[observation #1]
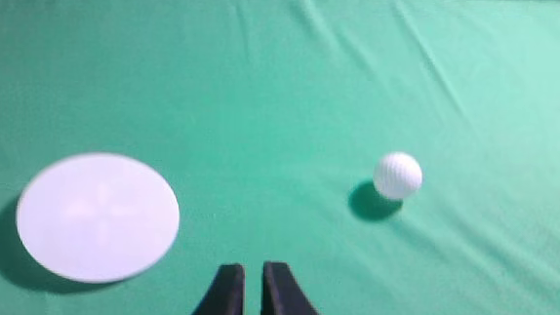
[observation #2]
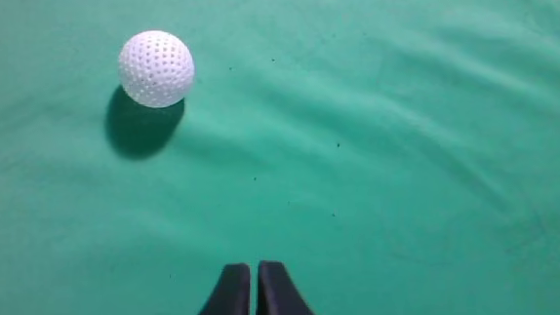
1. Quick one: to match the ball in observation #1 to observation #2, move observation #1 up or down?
up
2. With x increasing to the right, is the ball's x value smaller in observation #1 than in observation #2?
no
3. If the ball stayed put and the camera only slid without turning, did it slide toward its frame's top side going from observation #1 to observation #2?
no
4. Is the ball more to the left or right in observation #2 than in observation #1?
left
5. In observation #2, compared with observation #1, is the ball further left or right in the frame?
left
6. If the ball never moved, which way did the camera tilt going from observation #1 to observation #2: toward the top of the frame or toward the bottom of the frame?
toward the bottom of the frame
